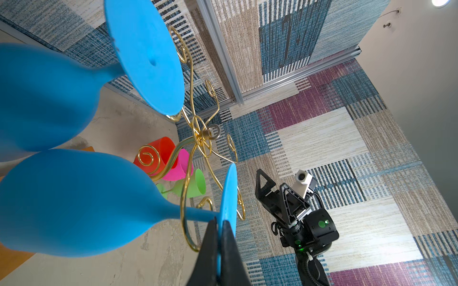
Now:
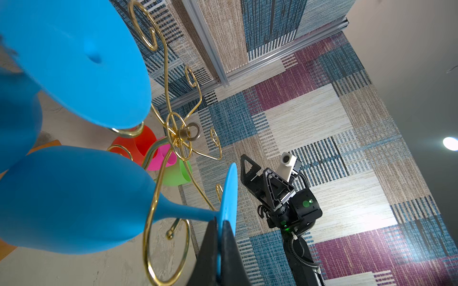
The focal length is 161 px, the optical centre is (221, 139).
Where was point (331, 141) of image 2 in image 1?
[346, 164]
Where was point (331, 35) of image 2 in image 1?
[344, 62]
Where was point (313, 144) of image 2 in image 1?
[327, 165]
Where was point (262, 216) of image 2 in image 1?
[276, 233]
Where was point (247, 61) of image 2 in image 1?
[261, 83]
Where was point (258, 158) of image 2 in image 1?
[271, 176]
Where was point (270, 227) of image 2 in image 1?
[284, 245]
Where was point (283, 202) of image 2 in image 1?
[298, 219]
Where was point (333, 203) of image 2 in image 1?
[349, 229]
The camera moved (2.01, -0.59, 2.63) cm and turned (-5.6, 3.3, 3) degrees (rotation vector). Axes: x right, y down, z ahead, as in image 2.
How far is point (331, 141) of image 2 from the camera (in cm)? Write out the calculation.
In image 1: (346, 164)
Lens distortion: small
Without the rotation = (346, 164) rotated by (5.6, -3.3, -3) degrees = (331, 141)
Disparity in x = 331 - 331 = 0 px, too small to triangulate
Depth ≈ 68.4 cm
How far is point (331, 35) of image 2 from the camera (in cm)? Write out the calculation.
In image 1: (344, 62)
Lens distortion: small, but non-square pixels can throw off triangulation
Depth ≈ 73.5 cm
